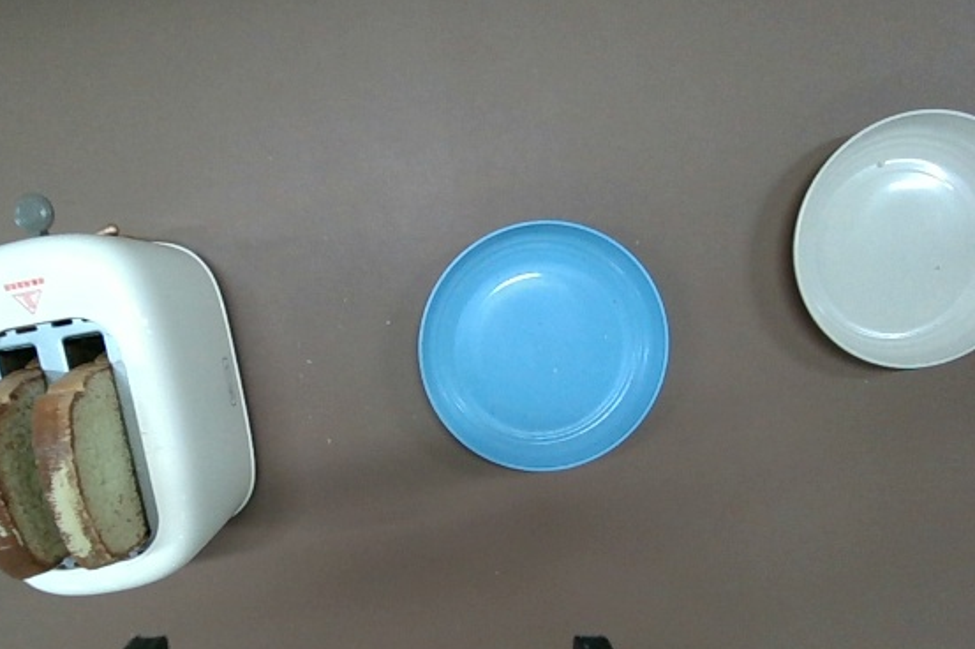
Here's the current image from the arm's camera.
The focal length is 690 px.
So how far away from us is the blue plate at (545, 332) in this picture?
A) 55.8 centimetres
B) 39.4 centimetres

A

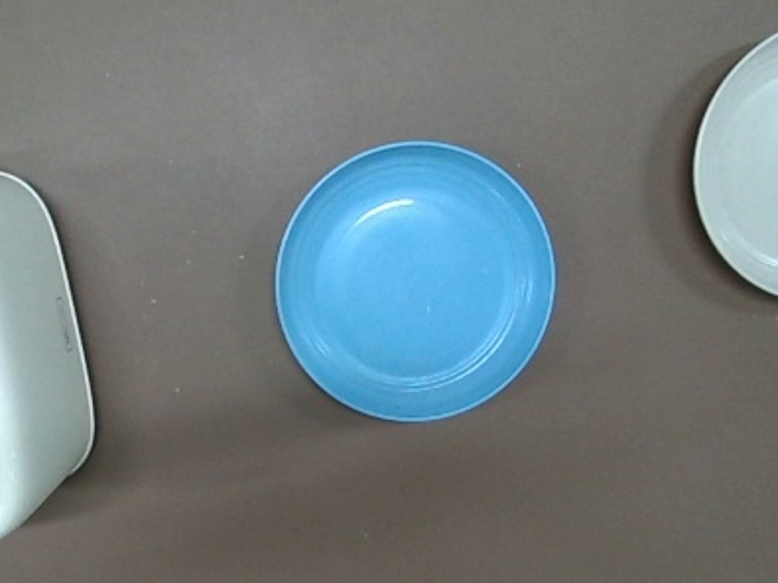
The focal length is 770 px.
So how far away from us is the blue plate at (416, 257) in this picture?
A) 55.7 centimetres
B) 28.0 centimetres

A

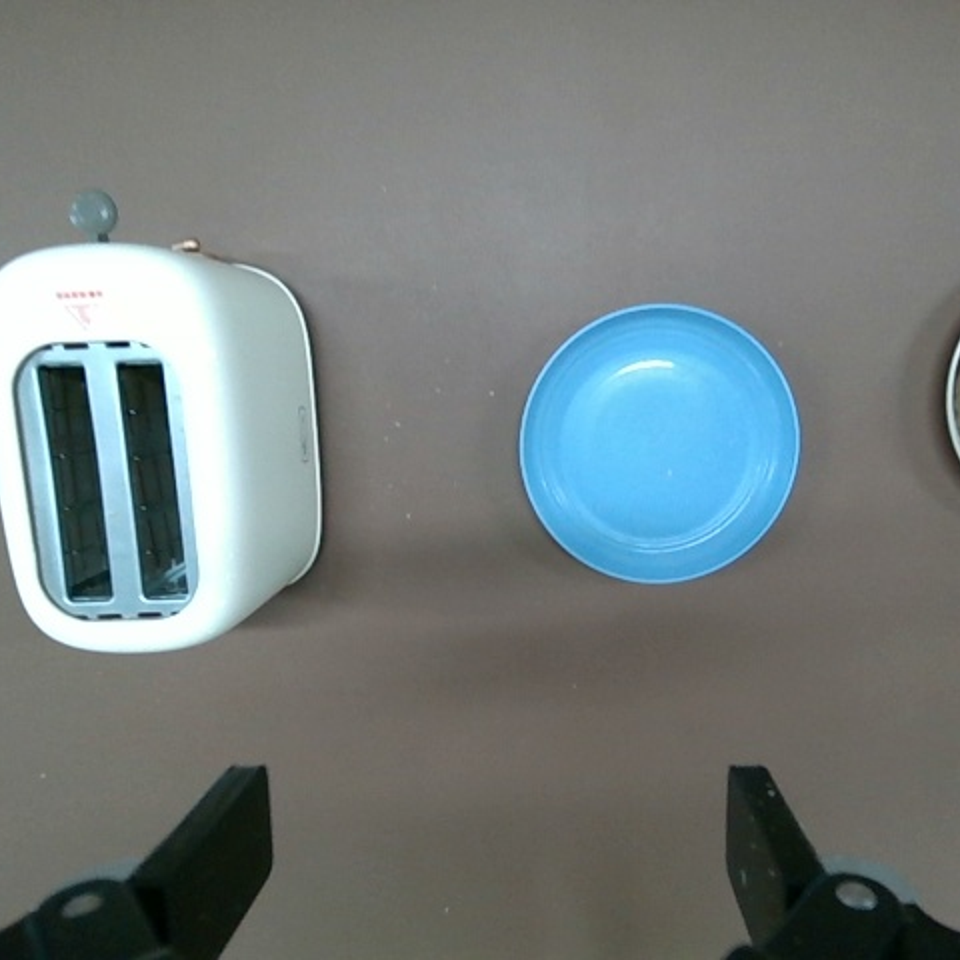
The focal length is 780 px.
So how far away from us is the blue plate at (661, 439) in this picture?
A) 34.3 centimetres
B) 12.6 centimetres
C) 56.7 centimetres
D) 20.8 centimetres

C

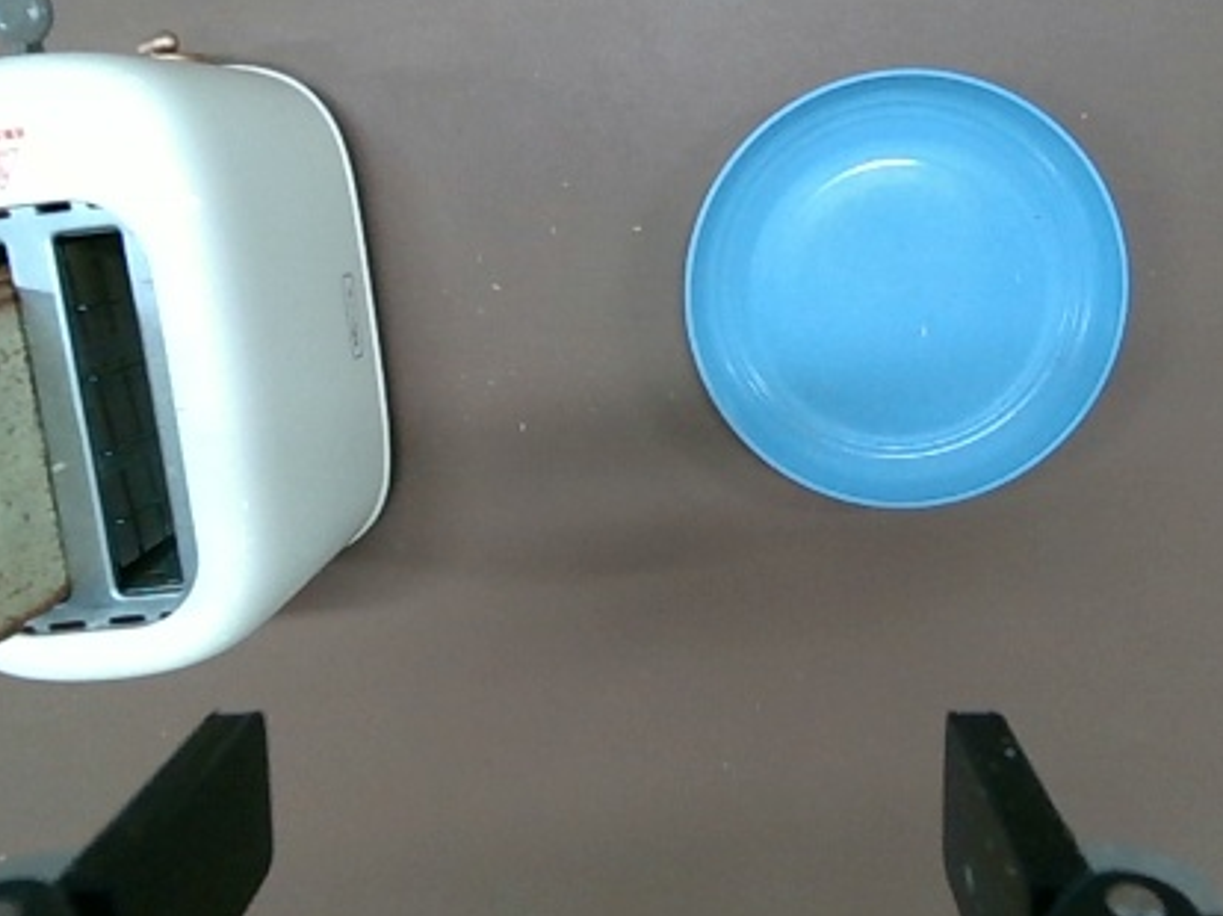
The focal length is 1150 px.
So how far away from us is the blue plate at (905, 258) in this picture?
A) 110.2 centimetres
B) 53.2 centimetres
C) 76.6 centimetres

B

